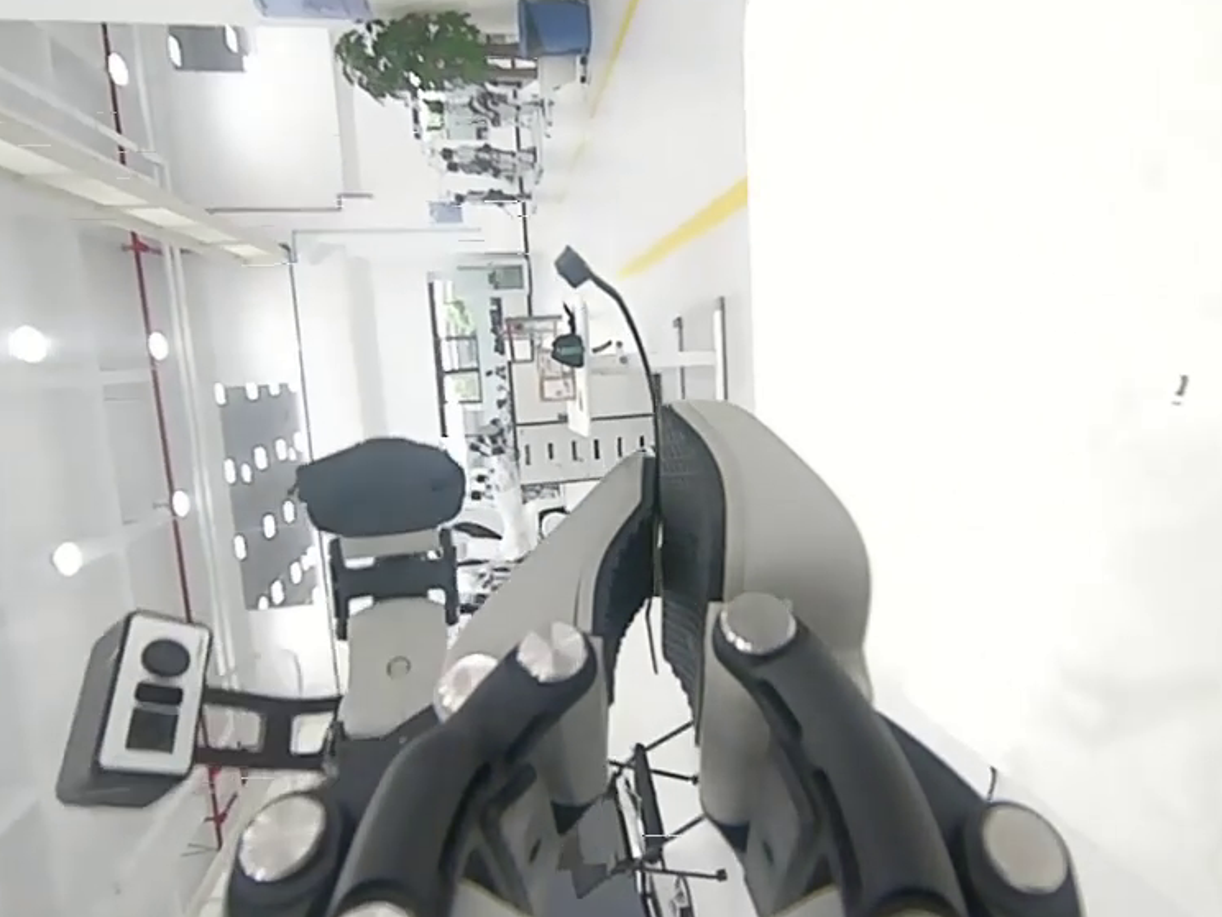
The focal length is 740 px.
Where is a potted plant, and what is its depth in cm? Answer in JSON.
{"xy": [411, 55], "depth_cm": 493.2}
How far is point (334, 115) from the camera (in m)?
6.389
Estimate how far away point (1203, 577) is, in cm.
27.5
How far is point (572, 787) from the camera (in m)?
0.089
